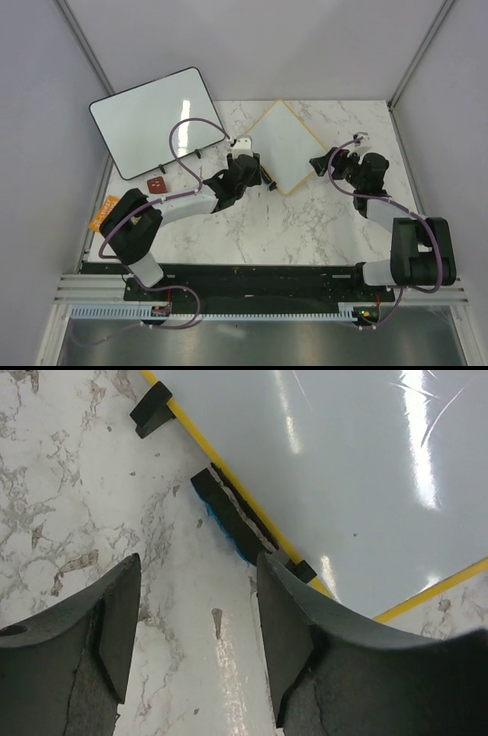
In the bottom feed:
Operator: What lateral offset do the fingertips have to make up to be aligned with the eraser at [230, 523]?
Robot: Probably 0.8 inches to the right.
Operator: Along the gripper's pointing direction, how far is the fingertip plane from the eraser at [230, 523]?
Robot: Something like 2.5 inches.
